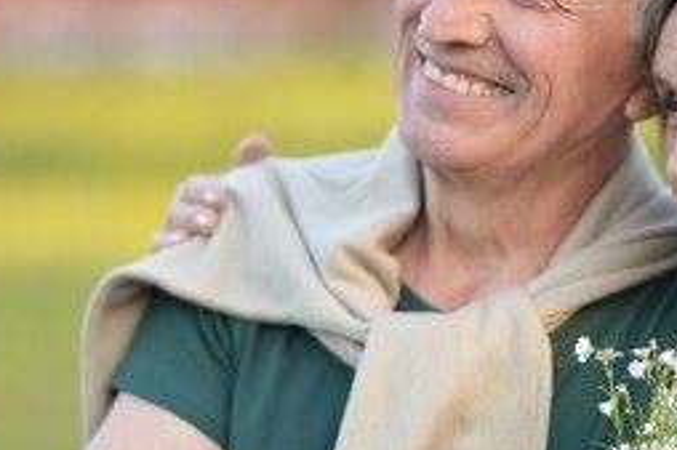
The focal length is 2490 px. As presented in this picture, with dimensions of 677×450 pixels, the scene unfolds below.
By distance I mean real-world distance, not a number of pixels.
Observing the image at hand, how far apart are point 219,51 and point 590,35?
4384 centimetres

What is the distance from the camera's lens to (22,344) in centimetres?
1442

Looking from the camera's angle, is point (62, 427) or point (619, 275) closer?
point (619, 275)

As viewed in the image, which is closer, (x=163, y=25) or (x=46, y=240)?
(x=46, y=240)

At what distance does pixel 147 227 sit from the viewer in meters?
18.9

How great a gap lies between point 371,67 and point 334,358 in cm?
3358

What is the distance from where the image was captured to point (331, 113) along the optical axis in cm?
2730

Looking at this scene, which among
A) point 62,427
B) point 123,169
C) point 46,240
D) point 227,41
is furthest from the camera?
point 227,41

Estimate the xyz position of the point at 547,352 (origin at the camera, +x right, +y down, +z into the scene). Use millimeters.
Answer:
(303, 185, 3588)

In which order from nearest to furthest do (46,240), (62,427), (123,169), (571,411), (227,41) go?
1. (571,411)
2. (62,427)
3. (46,240)
4. (123,169)
5. (227,41)

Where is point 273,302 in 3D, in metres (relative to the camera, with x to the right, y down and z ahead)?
(-0.10, 0.12, 3.73)

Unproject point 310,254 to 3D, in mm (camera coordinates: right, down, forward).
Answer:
(-43, 45, 3796)

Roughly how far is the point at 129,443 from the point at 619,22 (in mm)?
962

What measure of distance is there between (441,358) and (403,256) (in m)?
0.37

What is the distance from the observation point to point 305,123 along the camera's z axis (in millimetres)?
26179

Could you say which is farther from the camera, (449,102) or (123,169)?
(123,169)

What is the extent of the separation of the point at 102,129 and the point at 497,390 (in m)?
24.5

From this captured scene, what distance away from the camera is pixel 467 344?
358 centimetres

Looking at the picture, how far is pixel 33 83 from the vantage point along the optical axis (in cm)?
3380

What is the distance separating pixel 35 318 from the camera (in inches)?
604

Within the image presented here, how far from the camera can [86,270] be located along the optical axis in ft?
56.4

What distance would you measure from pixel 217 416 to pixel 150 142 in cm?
2279

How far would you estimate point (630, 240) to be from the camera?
147 inches
